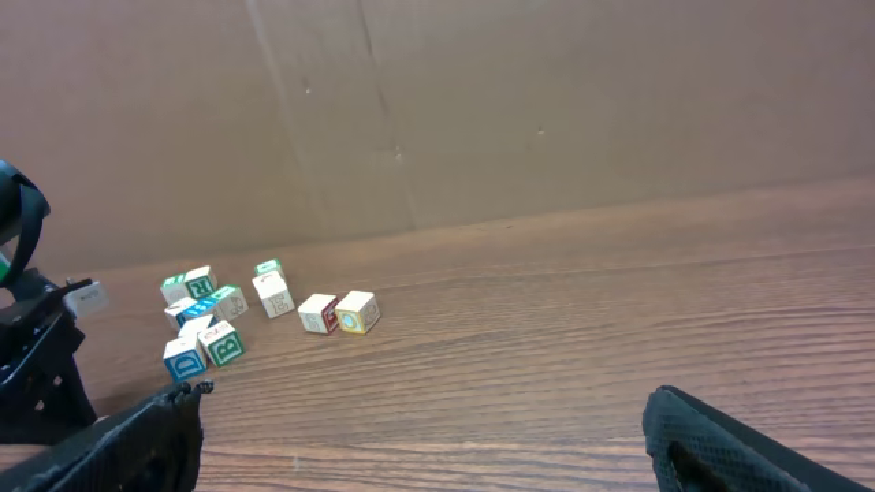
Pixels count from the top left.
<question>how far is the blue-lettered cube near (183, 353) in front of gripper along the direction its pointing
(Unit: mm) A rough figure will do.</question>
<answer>272</answer>
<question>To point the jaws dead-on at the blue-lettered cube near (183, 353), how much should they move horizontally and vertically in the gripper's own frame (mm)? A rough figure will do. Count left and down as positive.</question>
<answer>[245, 203]</answer>
